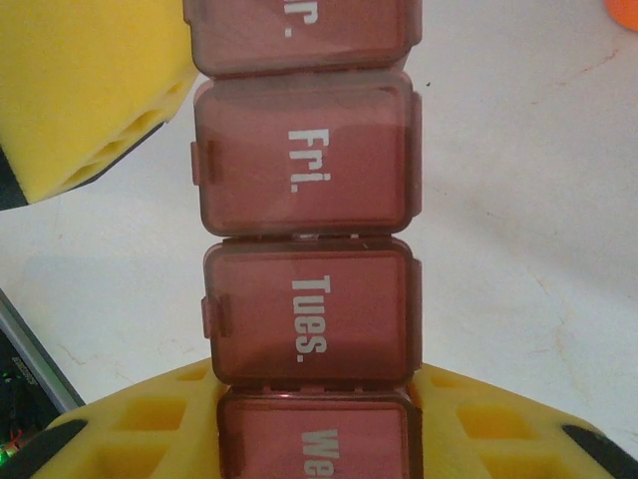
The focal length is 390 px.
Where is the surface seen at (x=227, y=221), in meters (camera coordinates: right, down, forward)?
(-0.016, -0.003, 0.071)

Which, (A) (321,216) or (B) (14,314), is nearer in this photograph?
(A) (321,216)

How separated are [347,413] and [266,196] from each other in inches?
1.64

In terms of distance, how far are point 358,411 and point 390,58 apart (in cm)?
6.1

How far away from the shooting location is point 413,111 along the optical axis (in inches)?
2.57

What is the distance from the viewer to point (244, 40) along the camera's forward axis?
6.6 centimetres

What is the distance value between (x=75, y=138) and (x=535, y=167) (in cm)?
17.2

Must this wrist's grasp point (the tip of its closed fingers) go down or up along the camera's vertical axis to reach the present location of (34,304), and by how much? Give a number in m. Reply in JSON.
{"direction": "down", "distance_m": 0.030}

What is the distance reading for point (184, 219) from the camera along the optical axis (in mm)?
278

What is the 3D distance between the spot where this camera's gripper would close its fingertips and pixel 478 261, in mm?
115

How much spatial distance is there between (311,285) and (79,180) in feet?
0.23

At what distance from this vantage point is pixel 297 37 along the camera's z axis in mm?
65

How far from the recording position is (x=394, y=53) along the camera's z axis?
63 mm

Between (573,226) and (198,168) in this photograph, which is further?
(573,226)

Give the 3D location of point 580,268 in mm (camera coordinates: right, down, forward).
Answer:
(108, 12, 159)

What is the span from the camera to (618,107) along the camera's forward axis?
0.16 metres

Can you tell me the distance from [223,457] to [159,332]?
0.767ft

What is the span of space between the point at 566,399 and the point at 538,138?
11.1 centimetres

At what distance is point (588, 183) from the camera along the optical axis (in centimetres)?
16.0

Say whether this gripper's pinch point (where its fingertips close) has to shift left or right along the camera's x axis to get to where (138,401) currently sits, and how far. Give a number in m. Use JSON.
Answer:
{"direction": "left", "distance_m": 0.034}

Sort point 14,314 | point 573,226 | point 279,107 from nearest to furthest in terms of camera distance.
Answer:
1. point 279,107
2. point 573,226
3. point 14,314

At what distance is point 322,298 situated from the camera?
0.07 m

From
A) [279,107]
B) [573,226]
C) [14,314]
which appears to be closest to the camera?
[279,107]

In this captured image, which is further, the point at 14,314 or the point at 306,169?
the point at 14,314

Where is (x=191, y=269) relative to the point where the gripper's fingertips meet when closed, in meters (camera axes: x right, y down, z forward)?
(-0.088, -0.013, 0.177)

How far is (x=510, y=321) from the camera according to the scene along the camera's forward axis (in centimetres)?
17.1

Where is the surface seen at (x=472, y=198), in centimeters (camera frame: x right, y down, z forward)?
(7.2, -1.9, 18.3)
